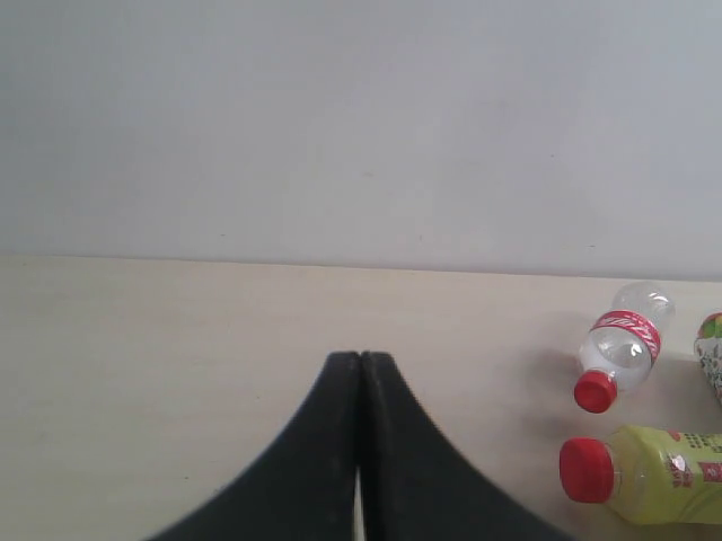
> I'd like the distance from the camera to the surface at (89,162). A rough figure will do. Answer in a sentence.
The surface at (89,162) sits 621 mm from the camera.
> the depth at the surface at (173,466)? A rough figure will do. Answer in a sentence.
In camera coordinates, the surface at (173,466) has a depth of 387 mm.
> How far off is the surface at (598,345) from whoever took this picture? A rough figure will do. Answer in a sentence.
The surface at (598,345) has a depth from the camera of 509 mm.
